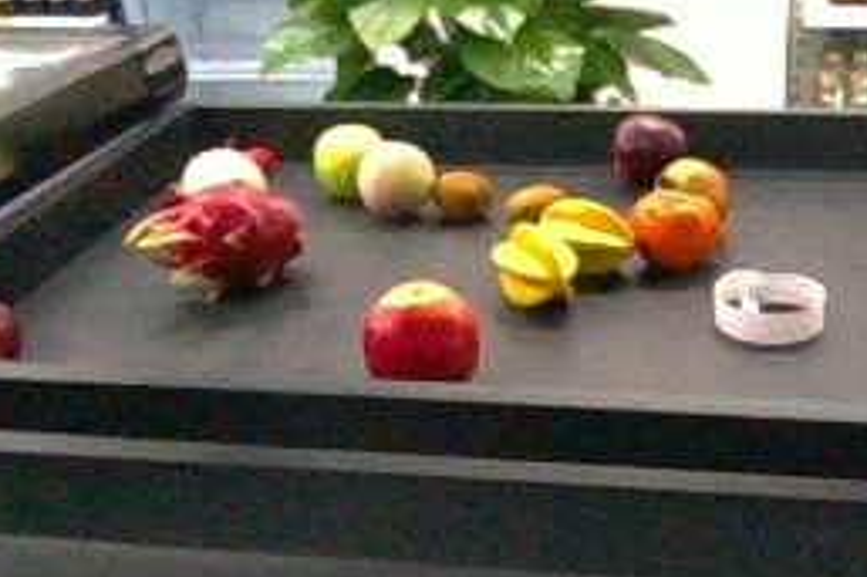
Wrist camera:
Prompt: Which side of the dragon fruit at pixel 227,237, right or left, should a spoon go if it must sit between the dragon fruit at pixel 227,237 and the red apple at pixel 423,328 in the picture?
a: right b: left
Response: a

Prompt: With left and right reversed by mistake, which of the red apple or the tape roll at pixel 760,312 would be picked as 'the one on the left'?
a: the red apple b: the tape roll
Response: b

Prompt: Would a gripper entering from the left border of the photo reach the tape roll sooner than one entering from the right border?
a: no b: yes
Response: a

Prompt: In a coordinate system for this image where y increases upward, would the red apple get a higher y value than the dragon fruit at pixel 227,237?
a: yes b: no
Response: b

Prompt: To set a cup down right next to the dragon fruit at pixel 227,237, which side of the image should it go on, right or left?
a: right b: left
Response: b

